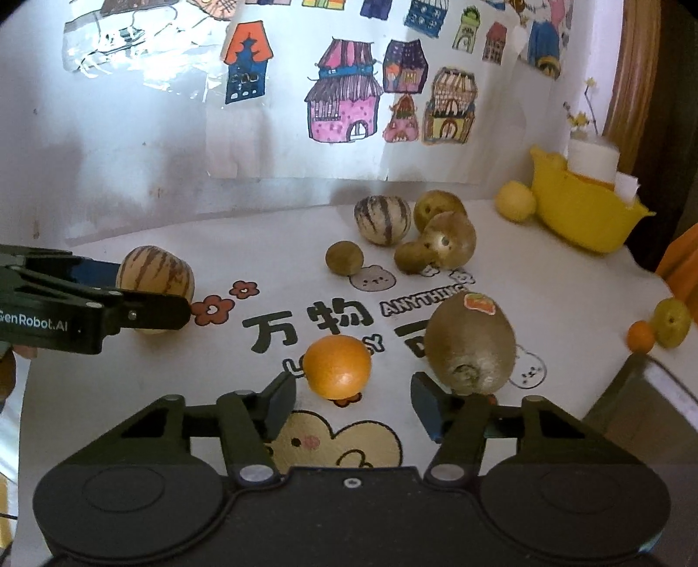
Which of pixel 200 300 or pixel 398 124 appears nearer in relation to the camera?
pixel 200 300

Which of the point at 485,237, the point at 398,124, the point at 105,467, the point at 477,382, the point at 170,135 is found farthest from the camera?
the point at 485,237

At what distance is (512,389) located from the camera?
18.7 cm

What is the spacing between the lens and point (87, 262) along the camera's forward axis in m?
0.172

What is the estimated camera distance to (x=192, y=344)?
0.183 m

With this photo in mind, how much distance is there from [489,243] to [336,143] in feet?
0.656

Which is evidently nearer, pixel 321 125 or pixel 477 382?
pixel 477 382

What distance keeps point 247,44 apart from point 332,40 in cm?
7.9

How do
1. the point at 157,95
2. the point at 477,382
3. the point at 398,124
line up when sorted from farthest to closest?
the point at 398,124 → the point at 157,95 → the point at 477,382

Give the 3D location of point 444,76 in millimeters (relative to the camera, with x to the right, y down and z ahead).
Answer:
(106, -258, 300)

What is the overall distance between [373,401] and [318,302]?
87 mm

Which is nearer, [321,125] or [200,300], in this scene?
[200,300]

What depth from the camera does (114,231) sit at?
0.859 ft

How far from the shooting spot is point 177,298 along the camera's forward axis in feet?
0.516

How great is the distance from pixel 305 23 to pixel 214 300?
0.839 feet

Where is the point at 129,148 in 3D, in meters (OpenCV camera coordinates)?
(-0.205, -0.140, 0.222)

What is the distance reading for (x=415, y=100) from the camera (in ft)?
1.006

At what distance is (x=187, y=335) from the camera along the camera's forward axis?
188mm

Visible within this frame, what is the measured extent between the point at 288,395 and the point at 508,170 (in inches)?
18.80

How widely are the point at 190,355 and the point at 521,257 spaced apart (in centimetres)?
33.3

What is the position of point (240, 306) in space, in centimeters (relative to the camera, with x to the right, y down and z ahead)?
(-7.7, 0.4, 21.5)

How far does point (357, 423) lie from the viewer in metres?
0.160

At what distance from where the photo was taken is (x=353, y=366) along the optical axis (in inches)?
6.12
